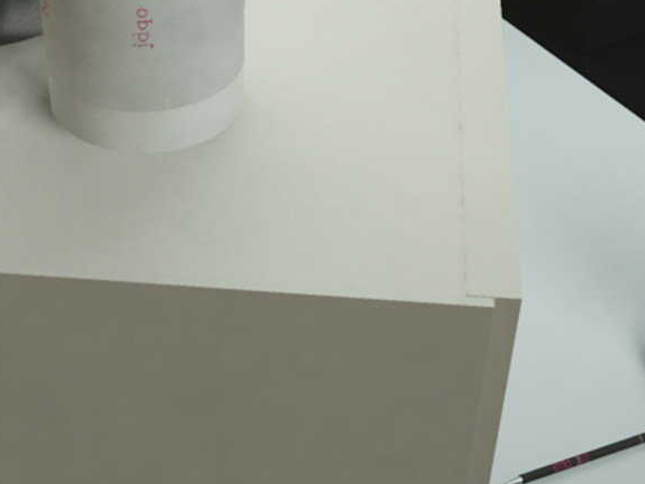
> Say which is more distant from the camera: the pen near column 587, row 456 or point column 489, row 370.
That's the pen near column 587, row 456.
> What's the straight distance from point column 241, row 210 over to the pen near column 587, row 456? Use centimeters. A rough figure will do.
roughly 64 cm
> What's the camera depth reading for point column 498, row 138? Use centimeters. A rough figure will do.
44 cm.
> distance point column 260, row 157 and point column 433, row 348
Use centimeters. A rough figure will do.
Straight line: 8 cm.
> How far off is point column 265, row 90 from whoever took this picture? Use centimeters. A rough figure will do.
45 cm or so.
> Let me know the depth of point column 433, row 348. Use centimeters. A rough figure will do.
About 39 cm.
